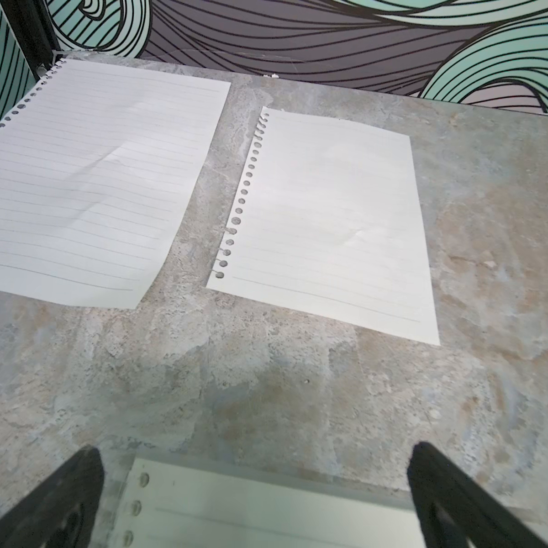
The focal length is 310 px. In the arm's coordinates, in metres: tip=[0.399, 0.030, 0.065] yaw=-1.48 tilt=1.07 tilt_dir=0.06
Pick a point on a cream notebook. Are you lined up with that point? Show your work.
Cream notebook: pixel (250, 513)
Going straight down, the gripper lands at: (249, 469)
Error right in the picture ≈ 0.000 m
Error up in the picture ≈ -0.015 m
Picture right, in the arm's axes = (cos(yaw), sin(yaw)) = (cos(-1.48), sin(-1.48)) = (0.091, -0.996)
Picture up, in the arm's axes = (-sin(yaw), cos(yaw)) = (0.996, 0.091)
Move = error right × picture right + error up × picture up = 0.000 × (0.091, -0.996) + (-0.015) × (0.996, 0.091) = (-0.015, -0.001) m
Goal = tip + move = (0.399, 0.030) + (-0.015, -0.001) = (0.384, 0.029) m
Distance to move = √((-0.015)² + (-0.001)²) = 0.015 m
Lined up (within 0.02 m)? 0.015 < 0.02, so yes
